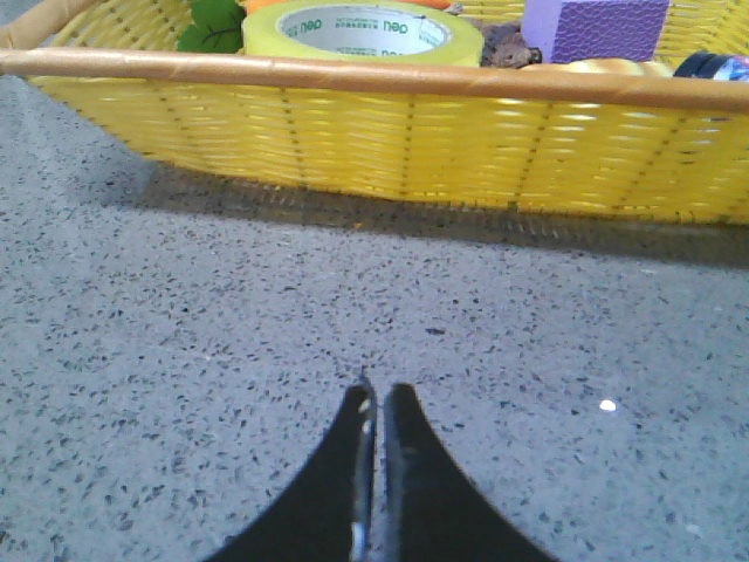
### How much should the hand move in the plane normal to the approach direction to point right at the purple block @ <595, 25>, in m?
0.119 m to the right and 0.084 m up

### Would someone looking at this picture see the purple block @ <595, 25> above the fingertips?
yes

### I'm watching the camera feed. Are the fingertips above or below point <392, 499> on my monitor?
above

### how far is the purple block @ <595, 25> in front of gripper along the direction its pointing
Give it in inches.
9.4 in

